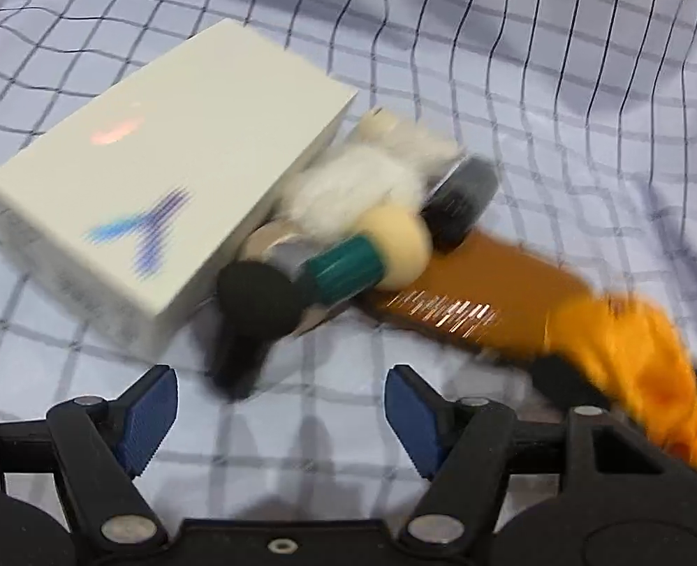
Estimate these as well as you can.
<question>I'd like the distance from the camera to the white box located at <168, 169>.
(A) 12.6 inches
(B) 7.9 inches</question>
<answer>B</answer>
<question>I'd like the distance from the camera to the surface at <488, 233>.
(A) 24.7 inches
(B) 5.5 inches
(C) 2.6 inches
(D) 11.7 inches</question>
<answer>D</answer>
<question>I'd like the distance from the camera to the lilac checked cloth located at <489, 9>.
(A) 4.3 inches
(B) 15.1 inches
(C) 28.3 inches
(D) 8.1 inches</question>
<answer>B</answer>
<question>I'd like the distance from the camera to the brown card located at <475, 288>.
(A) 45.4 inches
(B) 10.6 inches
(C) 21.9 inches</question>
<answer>B</answer>
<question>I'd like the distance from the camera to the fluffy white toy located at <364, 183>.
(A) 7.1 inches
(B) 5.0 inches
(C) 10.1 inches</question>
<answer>C</answer>
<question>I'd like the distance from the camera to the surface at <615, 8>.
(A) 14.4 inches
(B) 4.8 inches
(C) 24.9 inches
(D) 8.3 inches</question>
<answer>A</answer>
